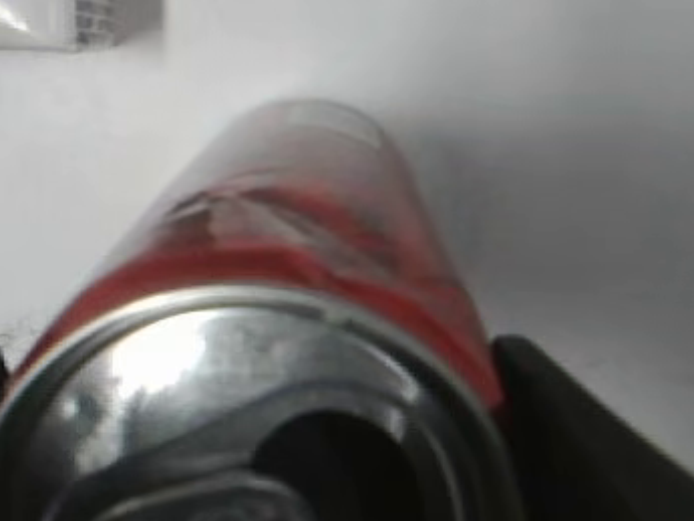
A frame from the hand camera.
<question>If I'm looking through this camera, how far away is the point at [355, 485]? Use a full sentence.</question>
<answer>Measured from the camera, the point at [355, 485] is 0.093 meters away.</answer>
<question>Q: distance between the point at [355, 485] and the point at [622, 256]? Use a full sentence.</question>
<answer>The distance from the point at [355, 485] to the point at [622, 256] is 0.160 meters.</answer>
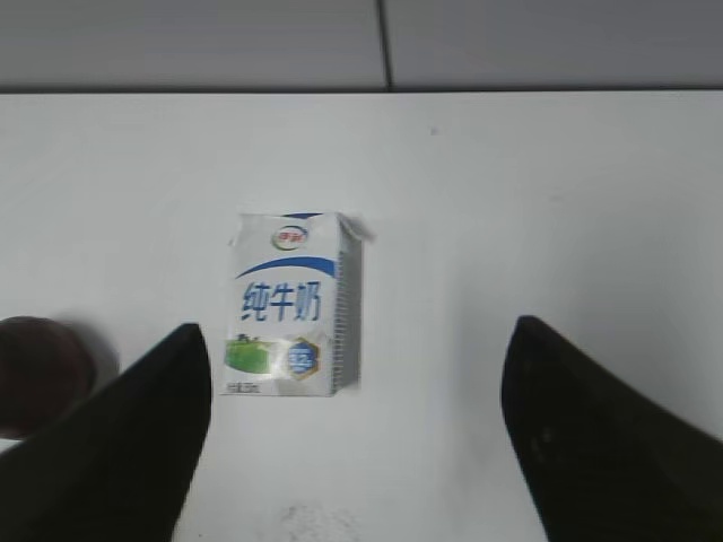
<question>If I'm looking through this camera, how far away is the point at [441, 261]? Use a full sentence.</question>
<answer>Measured from the camera, the point at [441, 261] is 0.342 meters away.</answer>
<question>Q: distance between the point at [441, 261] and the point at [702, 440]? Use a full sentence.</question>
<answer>The distance from the point at [441, 261] to the point at [702, 440] is 0.267 meters.</answer>
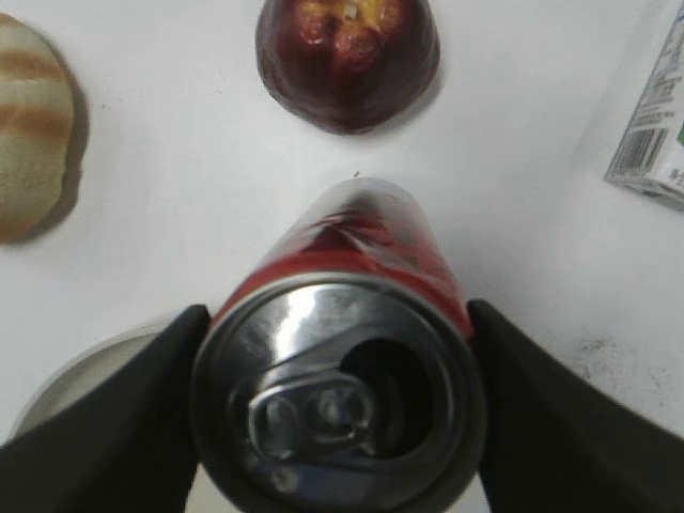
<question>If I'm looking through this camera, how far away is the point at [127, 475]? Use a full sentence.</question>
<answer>Measured from the camera, the point at [127, 475] is 0.071 meters away.</answer>
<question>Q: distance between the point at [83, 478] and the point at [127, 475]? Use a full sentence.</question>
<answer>The distance from the point at [83, 478] to the point at [127, 475] is 0.011 meters.</answer>
